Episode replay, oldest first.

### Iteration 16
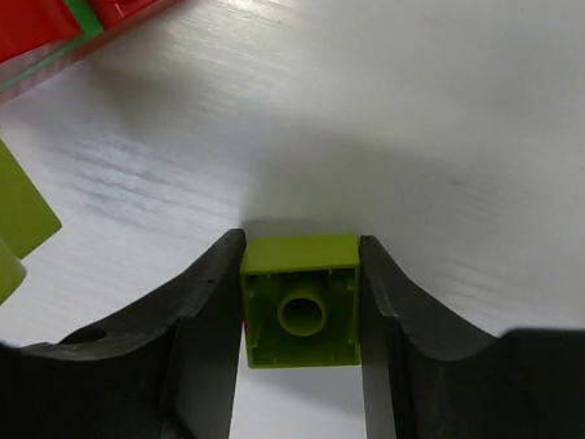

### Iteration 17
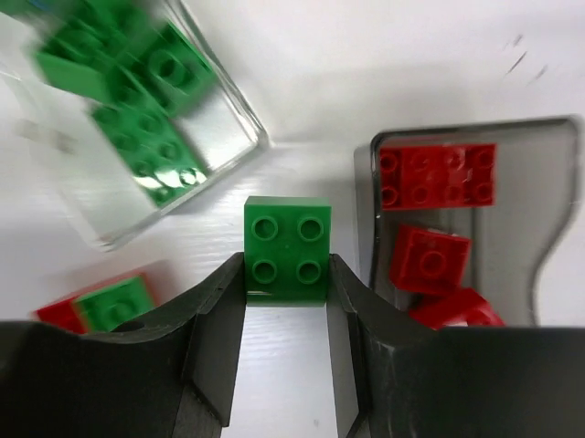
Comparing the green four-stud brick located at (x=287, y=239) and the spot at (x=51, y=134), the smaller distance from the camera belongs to the green four-stud brick located at (x=287, y=239).
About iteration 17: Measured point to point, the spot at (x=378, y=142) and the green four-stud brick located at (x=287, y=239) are 0.09m apart.
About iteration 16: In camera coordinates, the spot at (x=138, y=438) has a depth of 0.07m.
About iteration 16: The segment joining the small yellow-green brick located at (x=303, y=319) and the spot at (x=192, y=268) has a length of 0.04m.
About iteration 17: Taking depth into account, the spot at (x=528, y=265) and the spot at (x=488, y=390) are 0.21m apart.
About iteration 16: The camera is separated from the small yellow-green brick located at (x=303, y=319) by 0.14m.
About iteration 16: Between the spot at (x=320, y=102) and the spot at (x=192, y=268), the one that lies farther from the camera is the spot at (x=320, y=102).
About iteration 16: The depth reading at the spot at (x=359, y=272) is 0.13m.
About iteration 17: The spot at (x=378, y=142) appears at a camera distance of 0.19m.
